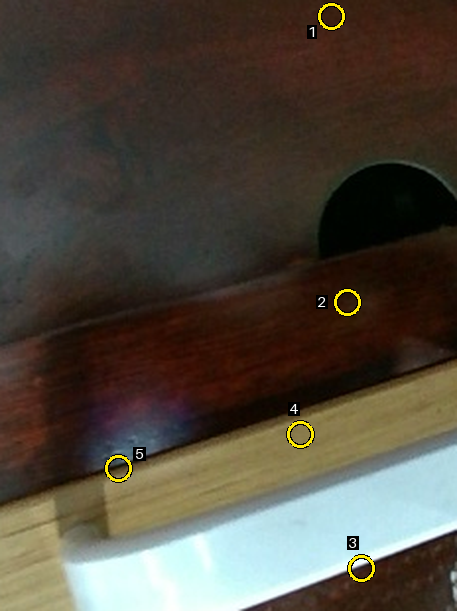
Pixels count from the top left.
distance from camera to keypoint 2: 180 mm.
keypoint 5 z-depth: 137 mm.
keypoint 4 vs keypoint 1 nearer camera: Keypoint 4.
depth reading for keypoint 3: 172 mm.
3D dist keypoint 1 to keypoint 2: 70 mm.
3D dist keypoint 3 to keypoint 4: 52 mm.
